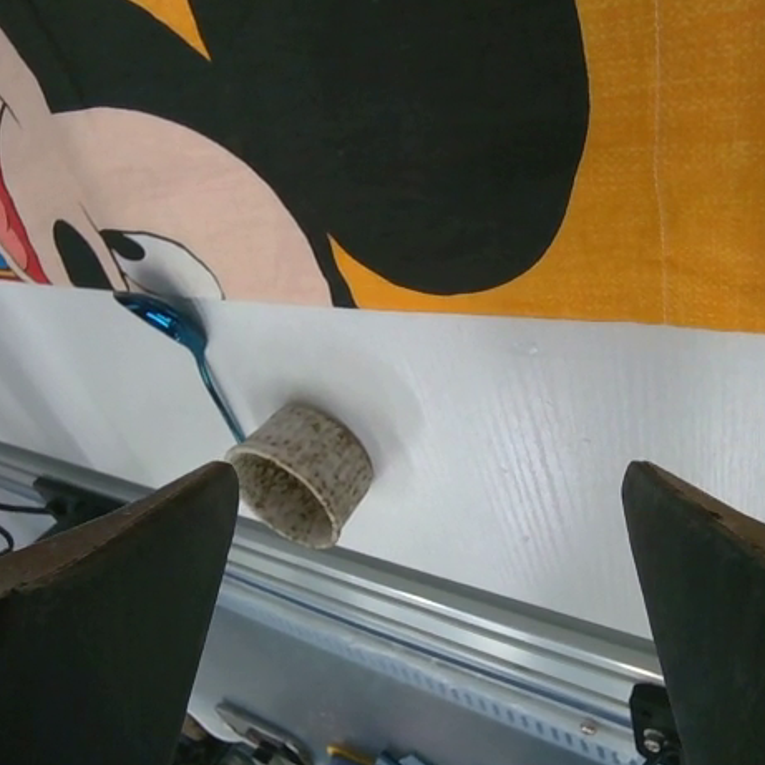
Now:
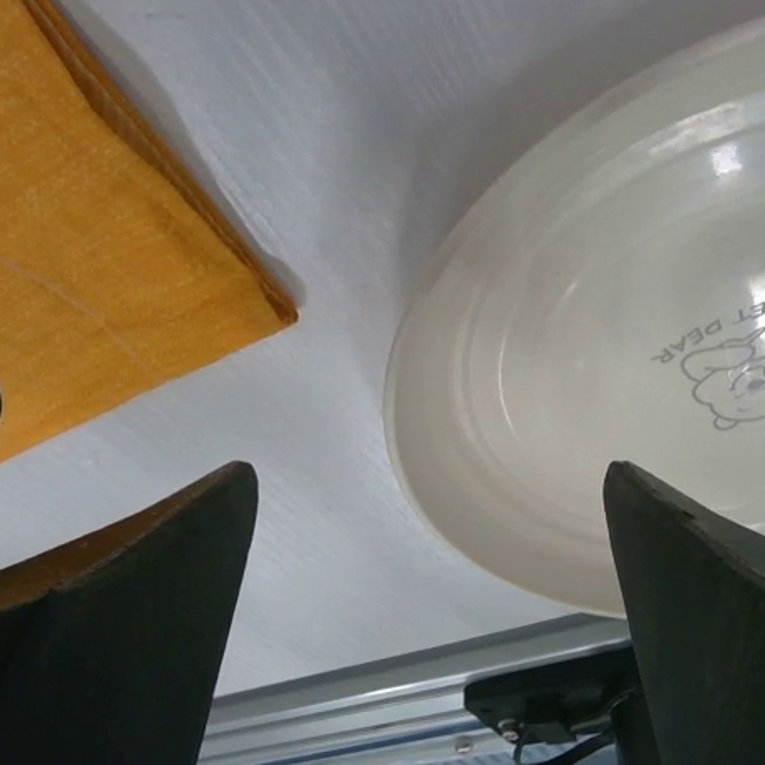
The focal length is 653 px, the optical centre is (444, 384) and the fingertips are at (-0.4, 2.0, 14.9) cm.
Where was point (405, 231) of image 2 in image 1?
out of view
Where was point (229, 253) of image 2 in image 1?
out of view
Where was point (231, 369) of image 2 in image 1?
[737, 343]
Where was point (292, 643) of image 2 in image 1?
[535, 575]
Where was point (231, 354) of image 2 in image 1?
[752, 333]
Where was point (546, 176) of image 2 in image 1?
out of view
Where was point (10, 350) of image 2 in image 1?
[576, 244]
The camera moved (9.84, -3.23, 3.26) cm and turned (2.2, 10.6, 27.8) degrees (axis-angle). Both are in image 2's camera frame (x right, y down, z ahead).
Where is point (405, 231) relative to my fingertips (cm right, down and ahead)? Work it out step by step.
In image 1: out of view, so can't triangulate
Estimated depth ≈ 15.5 cm
Right of the camera = (x - centre x) · depth / focal length = (405 - 444) · 15.5 / 653 = -0.9 cm
Down from the camera = (y - centre y) · depth / focal length = (231 - 384) · 15.5 / 653 = -3.6 cm
From the fingertips = (right, down, depth) - fingertips = (-0.9, -3.6, 15.5) - (-0.4, 2.0, 14.9) = (-0.5, -5.6, 0.6) cm
Between the fingers? no
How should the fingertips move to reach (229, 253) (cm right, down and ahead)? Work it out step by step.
In image 1: out of view, so can't triangulate
Estimated depth ≈ 15.6 cm
Right of the camera = (x - centre x) · depth / focal length = (229 - 444) · 15.6 / 653 = -5.1 cm
Down from the camera = (y - centre y) · depth / focal length = (253 - 384) · 15.6 / 653 = -3.1 cm
From the fingertips = (right, down, depth) - fingertips = (-5.1, -3.1, 15.6) - (-0.4, 2.0, 14.9) = (-4.7, -5.1, 0.7) cm
Between the fingers? no
